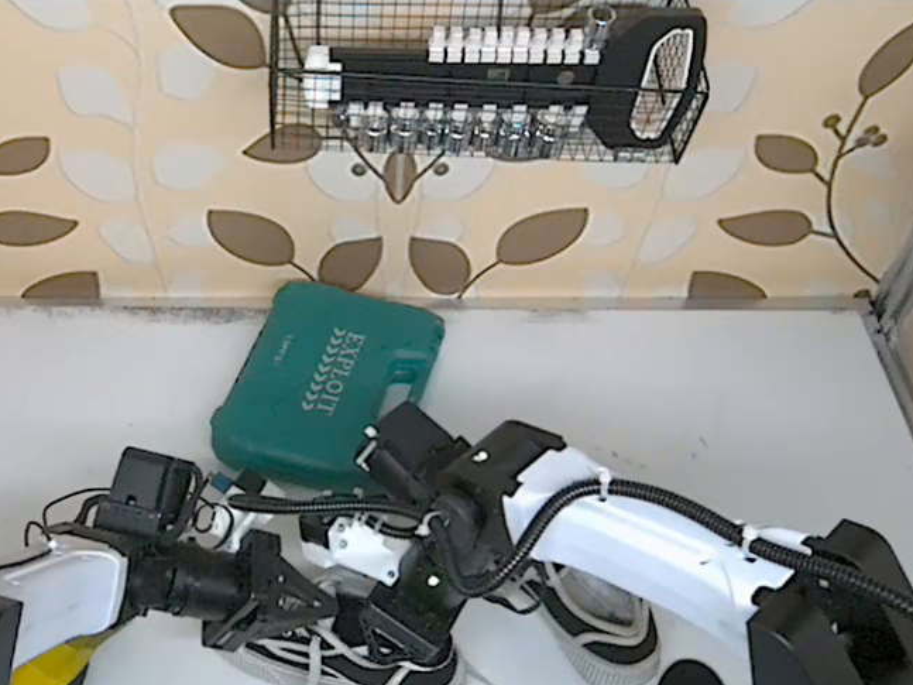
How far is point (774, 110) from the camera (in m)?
1.067
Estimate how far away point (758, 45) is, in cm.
100.7
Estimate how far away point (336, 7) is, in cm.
94.7
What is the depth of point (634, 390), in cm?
116.1
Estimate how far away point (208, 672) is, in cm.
92.7
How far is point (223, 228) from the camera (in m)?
1.174
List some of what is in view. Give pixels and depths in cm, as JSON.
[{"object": "black socket bit holder", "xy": [639, 76], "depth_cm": 85.3}]
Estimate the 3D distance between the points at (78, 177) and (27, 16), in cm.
18.5
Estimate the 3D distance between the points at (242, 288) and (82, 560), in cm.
60.0
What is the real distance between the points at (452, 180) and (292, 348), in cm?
25.3
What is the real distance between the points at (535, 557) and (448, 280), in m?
0.643
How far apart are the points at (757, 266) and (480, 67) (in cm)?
54.8
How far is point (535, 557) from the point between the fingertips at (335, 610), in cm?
27.7
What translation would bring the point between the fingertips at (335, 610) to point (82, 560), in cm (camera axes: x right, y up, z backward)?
-16.4, 7.5, 21.6
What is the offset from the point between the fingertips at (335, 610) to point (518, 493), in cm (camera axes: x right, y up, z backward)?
11.3, 12.0, 24.1
